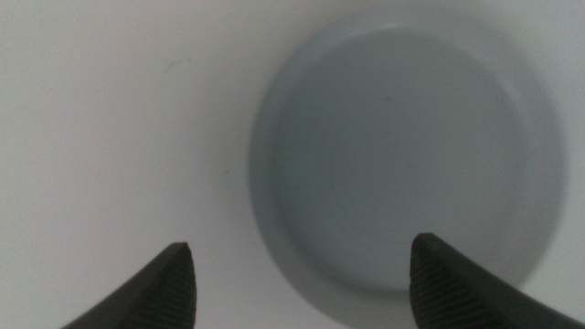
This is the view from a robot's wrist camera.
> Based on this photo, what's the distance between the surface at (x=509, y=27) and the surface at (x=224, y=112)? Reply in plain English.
As the crow flies, the surface at (x=509, y=27) to the surface at (x=224, y=112) is 179mm.
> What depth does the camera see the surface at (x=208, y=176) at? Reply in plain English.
Relative to the camera, the surface at (x=208, y=176) sits at a depth of 225mm.
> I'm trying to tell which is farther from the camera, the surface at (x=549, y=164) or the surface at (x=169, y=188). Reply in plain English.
Of the pair the surface at (x=549, y=164) and the surface at (x=169, y=188), the one farther out is the surface at (x=549, y=164).
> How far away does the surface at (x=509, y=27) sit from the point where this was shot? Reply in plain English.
Measured from the camera, the surface at (x=509, y=27) is 252mm away.
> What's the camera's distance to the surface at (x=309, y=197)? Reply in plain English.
The distance between the lens and the surface at (x=309, y=197) is 231mm.
